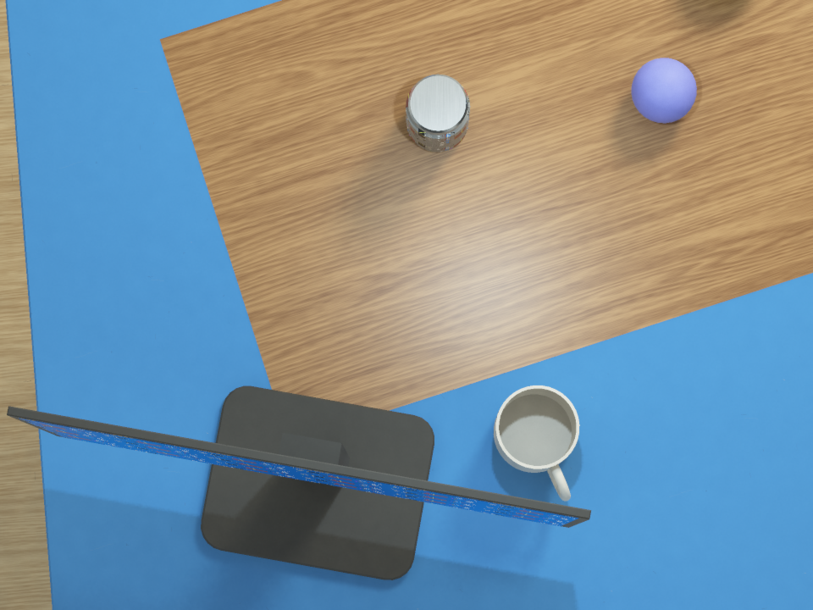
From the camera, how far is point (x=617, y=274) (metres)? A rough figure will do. 2.7
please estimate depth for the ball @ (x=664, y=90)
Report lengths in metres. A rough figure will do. 2.6
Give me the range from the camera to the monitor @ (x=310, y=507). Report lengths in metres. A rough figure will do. 2.6
